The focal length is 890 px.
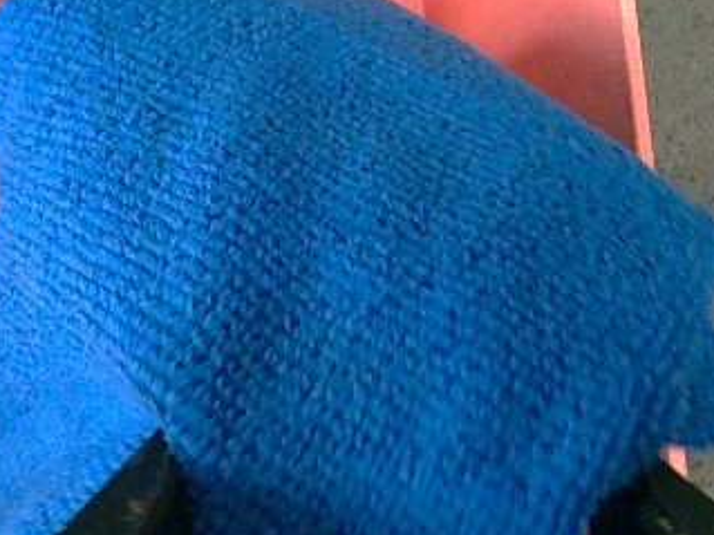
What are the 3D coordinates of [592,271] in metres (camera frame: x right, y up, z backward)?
(0.023, 0.000, -0.090)

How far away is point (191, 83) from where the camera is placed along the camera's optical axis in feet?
0.350

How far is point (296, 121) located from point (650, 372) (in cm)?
4.7

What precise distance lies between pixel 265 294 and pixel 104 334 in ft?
0.063

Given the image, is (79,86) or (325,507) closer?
(325,507)

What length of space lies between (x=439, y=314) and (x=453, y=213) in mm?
11

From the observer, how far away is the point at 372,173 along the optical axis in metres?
0.098

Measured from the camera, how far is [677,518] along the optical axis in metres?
0.083

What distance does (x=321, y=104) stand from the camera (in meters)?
0.105

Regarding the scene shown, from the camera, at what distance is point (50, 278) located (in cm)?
10.6

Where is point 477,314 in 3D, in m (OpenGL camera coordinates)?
(0.012, -0.005, -0.089)

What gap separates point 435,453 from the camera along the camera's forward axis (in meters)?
0.087

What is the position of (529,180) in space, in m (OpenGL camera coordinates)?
(0.018, 0.009, -0.097)

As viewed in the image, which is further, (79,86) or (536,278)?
(79,86)

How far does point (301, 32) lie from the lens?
0.115 metres

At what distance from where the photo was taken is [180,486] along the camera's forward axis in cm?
8.9

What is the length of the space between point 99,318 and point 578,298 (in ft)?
0.168

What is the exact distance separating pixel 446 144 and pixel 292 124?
0.70 inches

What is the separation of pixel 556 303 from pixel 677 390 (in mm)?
14

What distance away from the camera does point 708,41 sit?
1.142ft

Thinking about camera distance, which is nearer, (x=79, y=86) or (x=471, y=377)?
(x=471, y=377)
